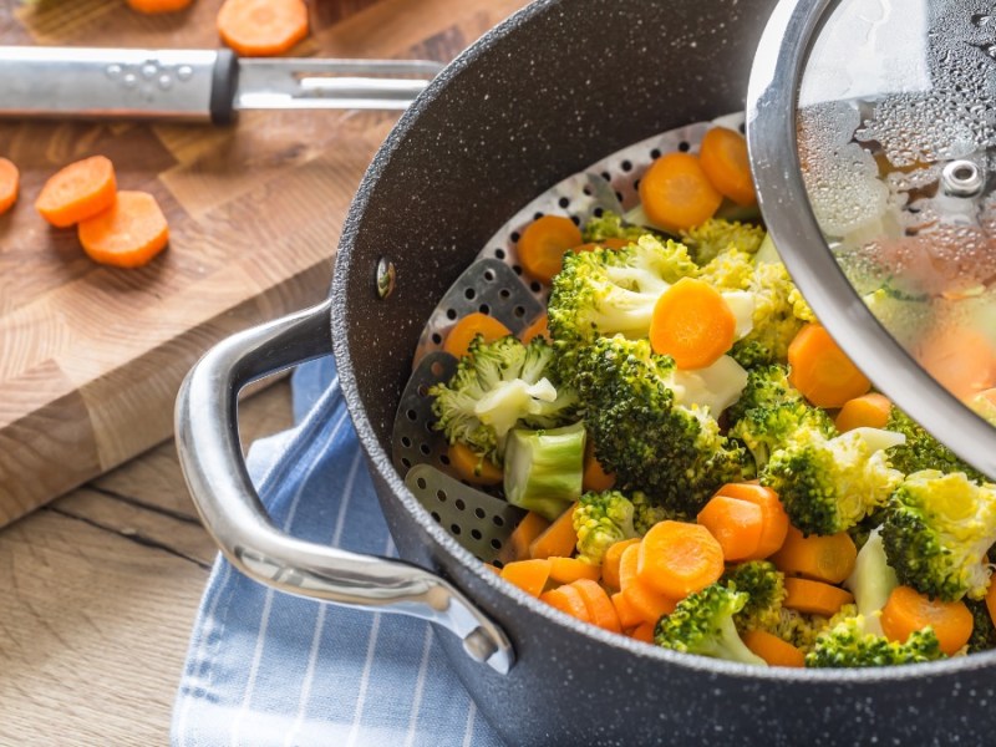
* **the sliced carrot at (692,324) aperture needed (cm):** 3
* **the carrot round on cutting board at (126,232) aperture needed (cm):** 3
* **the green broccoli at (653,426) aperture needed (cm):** 5
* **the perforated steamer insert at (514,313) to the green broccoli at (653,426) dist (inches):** 4
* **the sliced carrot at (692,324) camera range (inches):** 23
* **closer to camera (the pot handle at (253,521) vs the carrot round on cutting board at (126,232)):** pot handle
